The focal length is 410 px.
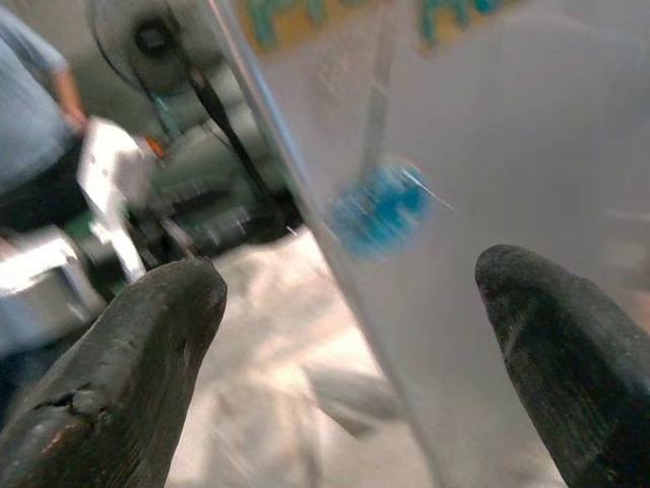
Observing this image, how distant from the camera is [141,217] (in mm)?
294

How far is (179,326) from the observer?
0.077 m

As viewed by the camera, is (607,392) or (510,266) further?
(510,266)

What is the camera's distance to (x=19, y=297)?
0.259 m

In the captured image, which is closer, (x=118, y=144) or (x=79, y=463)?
(x=79, y=463)

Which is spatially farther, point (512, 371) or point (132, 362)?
point (512, 371)

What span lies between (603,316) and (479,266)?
0.036 metres

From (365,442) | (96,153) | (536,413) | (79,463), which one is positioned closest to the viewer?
(79,463)

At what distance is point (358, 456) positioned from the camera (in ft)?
2.869

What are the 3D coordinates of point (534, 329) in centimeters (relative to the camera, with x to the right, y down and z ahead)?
(3.9, 1.7, 7.6)

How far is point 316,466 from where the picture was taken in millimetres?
864

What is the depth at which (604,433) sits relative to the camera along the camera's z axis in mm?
60

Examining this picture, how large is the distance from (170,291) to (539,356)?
0.226 ft

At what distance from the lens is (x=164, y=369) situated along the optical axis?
7.0cm

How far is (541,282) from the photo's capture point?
76 mm

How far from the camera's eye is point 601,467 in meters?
0.062

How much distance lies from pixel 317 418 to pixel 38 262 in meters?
0.788

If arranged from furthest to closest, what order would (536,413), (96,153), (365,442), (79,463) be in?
(365,442) > (96,153) > (536,413) > (79,463)

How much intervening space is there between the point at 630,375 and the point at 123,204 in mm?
285

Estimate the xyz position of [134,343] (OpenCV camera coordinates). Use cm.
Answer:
(-2.9, 1.6, 6.3)

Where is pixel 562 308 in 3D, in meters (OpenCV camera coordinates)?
(0.040, 0.012, 0.069)

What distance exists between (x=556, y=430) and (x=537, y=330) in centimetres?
1.7
